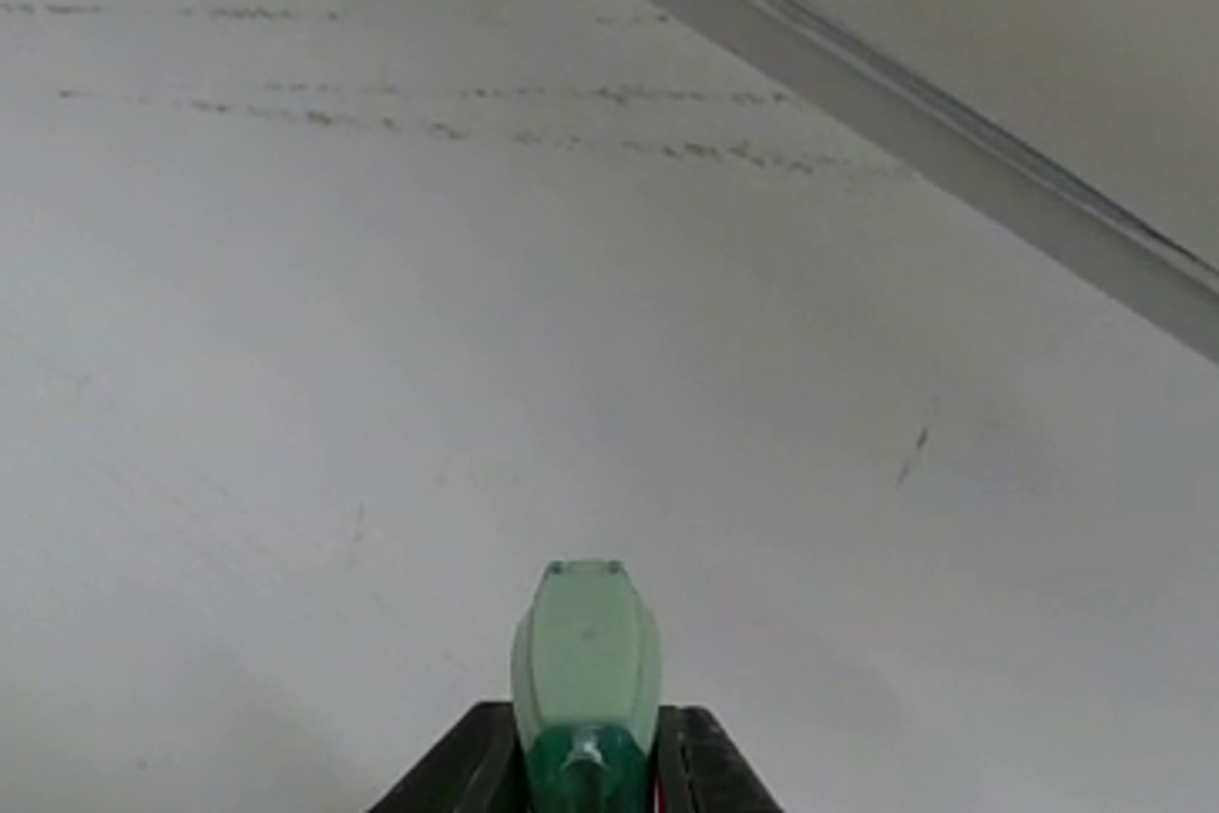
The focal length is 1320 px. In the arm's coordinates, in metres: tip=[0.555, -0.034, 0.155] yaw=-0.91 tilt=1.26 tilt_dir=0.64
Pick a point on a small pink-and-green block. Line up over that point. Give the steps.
Small pink-and-green block: at (572, 673)
Spot straight below the gripper: (589, 730)
Gap right in the picture ≈ -0.002 m
Gap up in the picture ≈ 0.001 m
Picture right, in the arm's axes = (cos(yaw), sin(yaw)) = (cos(-0.91), sin(-0.91)) = (0.614, -0.790)
Picture up, in the arm's axes = (-sin(yaw), cos(yaw)) = (0.790, 0.614)
Move = gap right * picture right + gap up * picture up = -0.002 * (0.614, -0.790) + 0.001 * (0.790, 0.614) = (0.000, 0.002) m
New position = tip + move = (0.555, -0.034) + (0.000, 0.002) = (0.555, -0.032) m
Length of the move = sqrt(0.000^2 + 0.002^2) = 0.002 m
Lined up before the move (within 0.02 m)? 0.002 < 0.02, so yes
